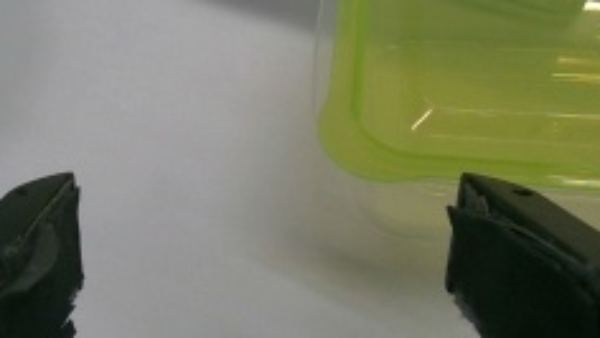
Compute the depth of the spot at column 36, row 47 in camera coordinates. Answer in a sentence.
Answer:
The image puts the spot at column 36, row 47 at a depth of 24.2cm.
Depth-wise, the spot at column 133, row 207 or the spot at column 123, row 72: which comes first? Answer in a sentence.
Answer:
From the camera's viewpoint, the closer of the spot at column 133, row 207 and the spot at column 123, row 72 is the spot at column 133, row 207.
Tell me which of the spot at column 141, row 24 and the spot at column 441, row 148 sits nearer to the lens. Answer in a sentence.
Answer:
From the camera's viewpoint, the closer of the spot at column 141, row 24 and the spot at column 441, row 148 is the spot at column 441, row 148.
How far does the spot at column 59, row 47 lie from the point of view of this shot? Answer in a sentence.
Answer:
Measured from the camera, the spot at column 59, row 47 is 24.2cm away.
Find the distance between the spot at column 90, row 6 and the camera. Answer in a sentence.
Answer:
The estimated depth of the spot at column 90, row 6 from the camera is 25.8cm.
